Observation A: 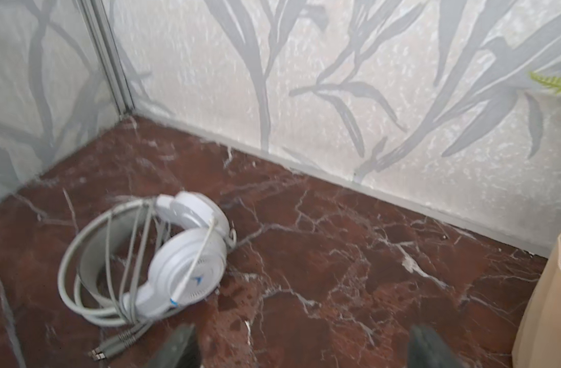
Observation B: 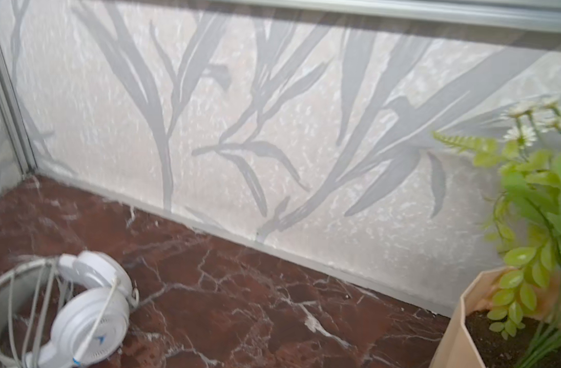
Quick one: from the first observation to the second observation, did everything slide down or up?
Down.
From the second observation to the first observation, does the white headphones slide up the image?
Yes.
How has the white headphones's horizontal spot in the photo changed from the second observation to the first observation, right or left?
Right.
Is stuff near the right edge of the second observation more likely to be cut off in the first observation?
Yes.
